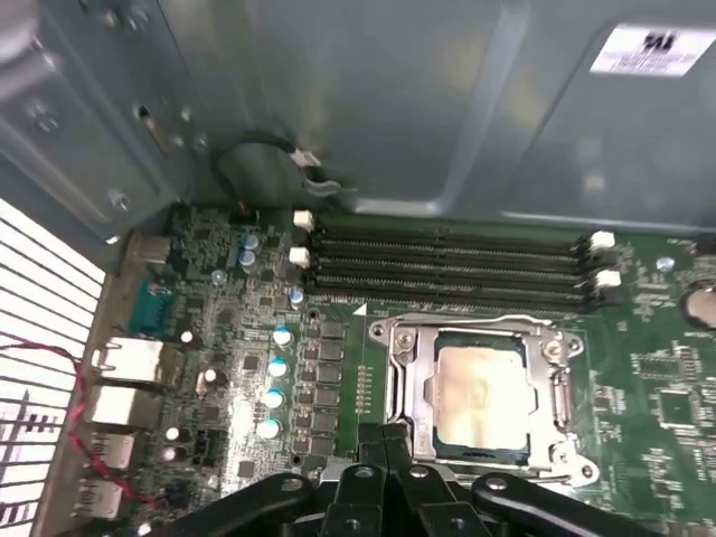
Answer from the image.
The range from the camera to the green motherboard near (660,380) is 8 inches.
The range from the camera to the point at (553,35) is 5 inches.
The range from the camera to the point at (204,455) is 7 inches.
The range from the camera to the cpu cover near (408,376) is 8 inches.
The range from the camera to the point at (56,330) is 6 inches.
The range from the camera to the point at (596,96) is 6 inches.
